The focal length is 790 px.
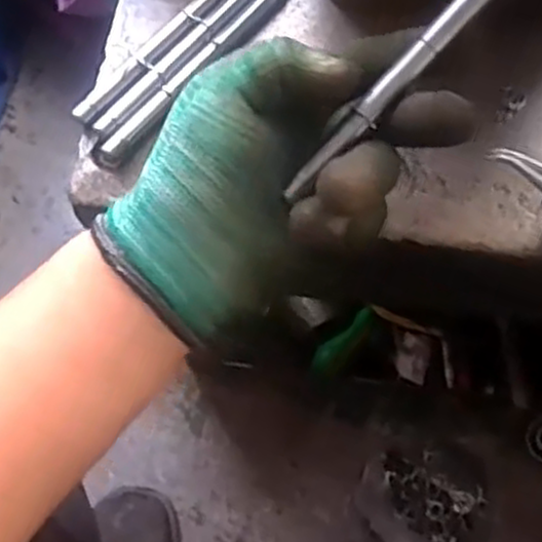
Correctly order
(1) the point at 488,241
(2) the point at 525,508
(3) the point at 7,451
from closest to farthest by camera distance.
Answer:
(3) the point at 7,451
(1) the point at 488,241
(2) the point at 525,508

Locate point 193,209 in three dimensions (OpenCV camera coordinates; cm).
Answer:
(-3.0, -2.4, 30.6)

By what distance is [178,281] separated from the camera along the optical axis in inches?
12.36

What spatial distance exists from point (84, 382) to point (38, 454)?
0.032 m

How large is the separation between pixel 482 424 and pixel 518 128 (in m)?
0.429

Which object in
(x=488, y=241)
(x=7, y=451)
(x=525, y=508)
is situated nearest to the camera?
(x=7, y=451)

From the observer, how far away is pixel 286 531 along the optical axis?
0.794 metres

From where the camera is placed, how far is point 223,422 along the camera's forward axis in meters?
0.841

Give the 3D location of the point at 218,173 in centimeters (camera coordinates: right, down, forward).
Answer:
(-2.0, -3.8, 30.4)

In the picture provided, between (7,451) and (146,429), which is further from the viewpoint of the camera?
(146,429)

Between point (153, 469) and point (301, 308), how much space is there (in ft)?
0.739

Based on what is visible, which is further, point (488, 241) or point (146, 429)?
point (146, 429)

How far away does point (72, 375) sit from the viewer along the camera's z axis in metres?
0.315

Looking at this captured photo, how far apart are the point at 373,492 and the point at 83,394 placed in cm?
47.9

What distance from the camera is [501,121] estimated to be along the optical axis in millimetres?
426

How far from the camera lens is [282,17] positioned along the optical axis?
17.84 inches

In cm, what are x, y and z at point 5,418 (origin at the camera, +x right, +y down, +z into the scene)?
(-9.9, 5.4, 30.7)

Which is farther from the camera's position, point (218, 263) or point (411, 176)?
point (411, 176)

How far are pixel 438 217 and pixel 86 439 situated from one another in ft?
0.674

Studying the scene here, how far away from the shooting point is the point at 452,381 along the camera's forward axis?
79.0 centimetres

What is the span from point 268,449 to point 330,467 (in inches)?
2.51

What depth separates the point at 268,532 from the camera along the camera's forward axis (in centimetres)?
79.4

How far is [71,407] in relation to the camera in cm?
31.8
